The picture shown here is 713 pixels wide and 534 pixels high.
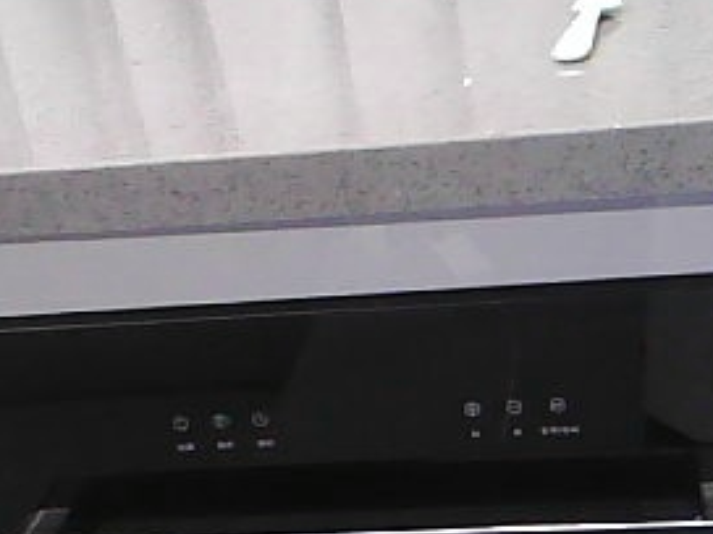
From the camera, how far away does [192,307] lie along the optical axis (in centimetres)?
75.1

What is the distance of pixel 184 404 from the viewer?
2.549 feet

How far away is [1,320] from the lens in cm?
77.3

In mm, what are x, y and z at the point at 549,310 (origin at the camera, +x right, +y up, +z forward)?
(106, -24, 719)

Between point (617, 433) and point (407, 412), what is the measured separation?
0.400 feet

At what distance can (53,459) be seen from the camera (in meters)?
0.805

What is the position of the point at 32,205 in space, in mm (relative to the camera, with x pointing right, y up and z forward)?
(-178, 33, 737)

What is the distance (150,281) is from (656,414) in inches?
11.70

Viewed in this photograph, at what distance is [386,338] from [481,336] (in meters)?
0.054

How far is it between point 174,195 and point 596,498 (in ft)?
0.982

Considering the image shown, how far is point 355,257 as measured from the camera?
723 mm

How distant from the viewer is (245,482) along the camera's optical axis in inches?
31.26

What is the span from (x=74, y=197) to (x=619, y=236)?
0.298 m

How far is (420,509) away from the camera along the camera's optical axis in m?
0.778

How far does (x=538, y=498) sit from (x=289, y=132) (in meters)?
0.260

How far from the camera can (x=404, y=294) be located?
2.392 ft

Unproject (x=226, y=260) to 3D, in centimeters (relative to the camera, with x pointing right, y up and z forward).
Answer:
(-7.3, 0.3, 73.6)

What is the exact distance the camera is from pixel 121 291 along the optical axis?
0.754 m
